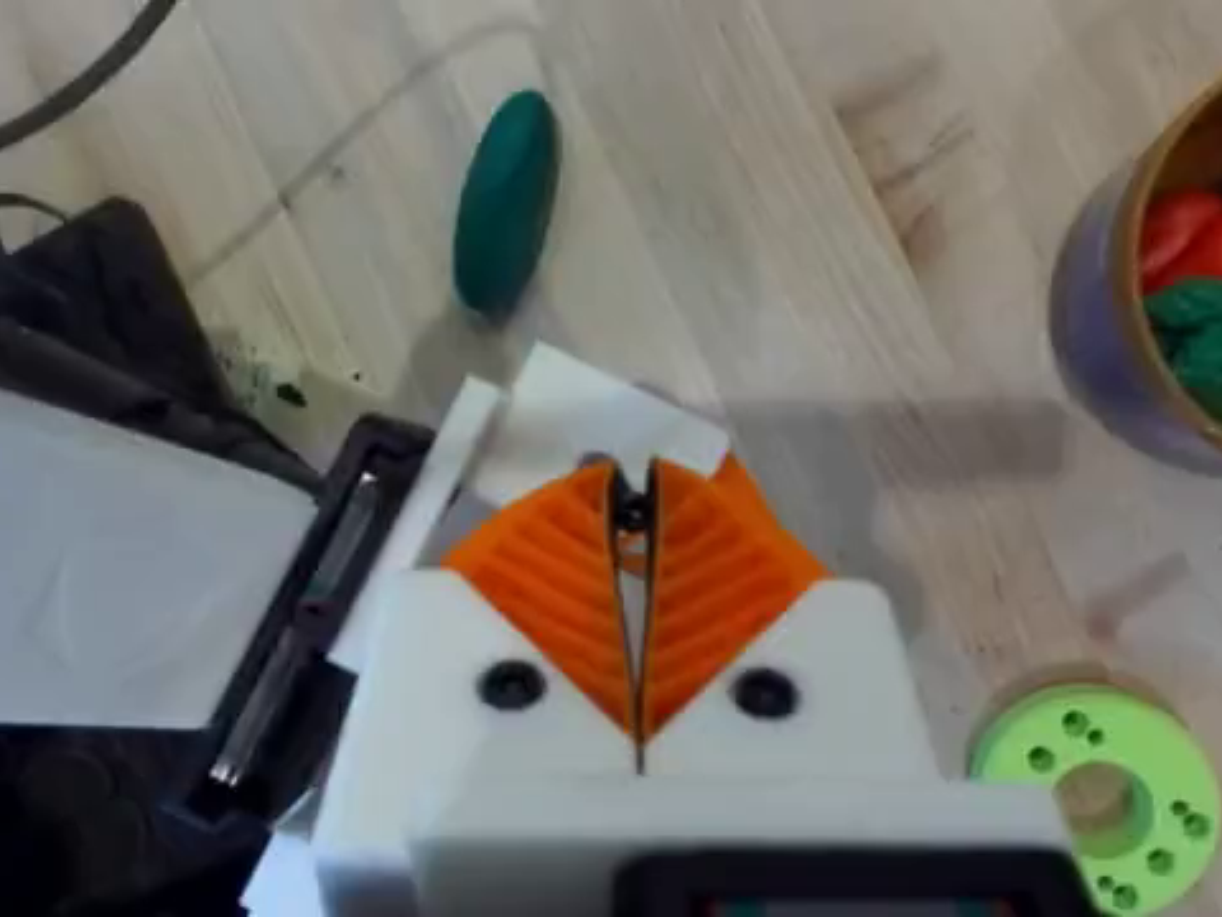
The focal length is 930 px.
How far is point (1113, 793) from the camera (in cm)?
37.1
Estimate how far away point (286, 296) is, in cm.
41.4
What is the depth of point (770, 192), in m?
0.386
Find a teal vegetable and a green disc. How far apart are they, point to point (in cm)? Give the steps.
Teal vegetable: pixel (505, 212), depth ~ 37.2 cm
Green disc: pixel (1075, 727), depth ~ 36.2 cm
Difference across the image ~ 30.1 cm
Depth difference = 37.2 - 36.2 = 1.0 cm
Distance = sqrt(difference across the image**2 + depth difference**2) = sqrt(30.1**2 + 1.0**2) = 30.1 cm
